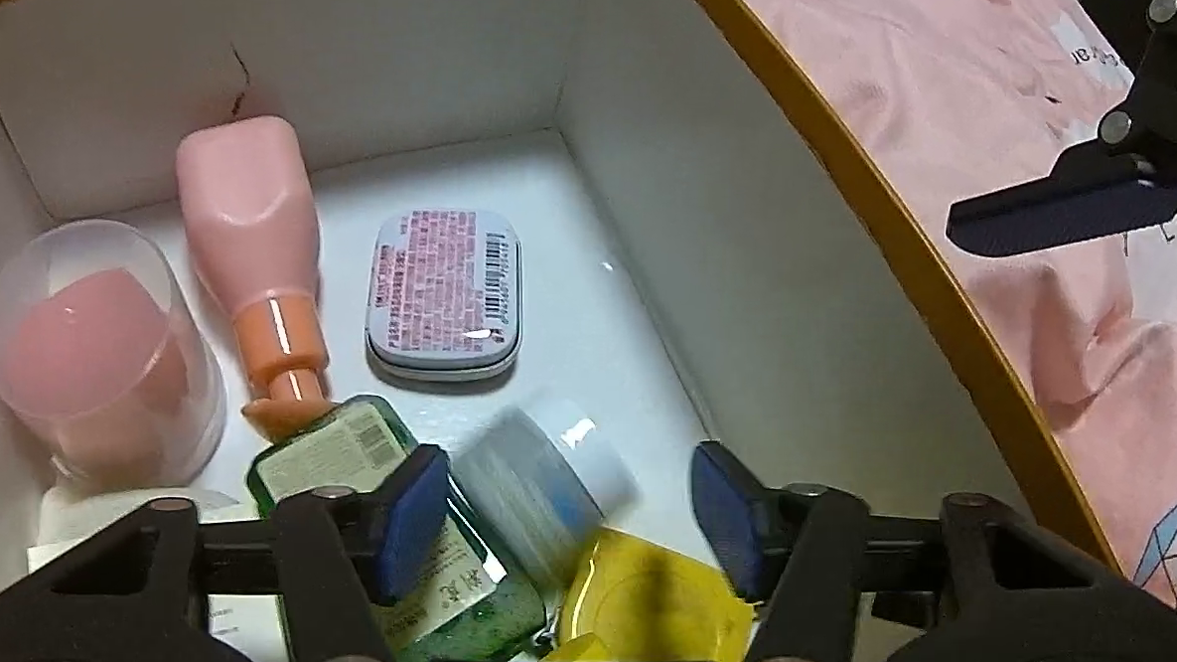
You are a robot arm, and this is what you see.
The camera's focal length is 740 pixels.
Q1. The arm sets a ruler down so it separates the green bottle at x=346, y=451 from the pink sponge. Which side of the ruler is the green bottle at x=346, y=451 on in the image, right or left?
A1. right

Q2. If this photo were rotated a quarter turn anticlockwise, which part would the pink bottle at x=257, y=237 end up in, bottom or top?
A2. bottom

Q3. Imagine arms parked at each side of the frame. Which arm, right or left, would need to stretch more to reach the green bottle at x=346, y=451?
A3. right

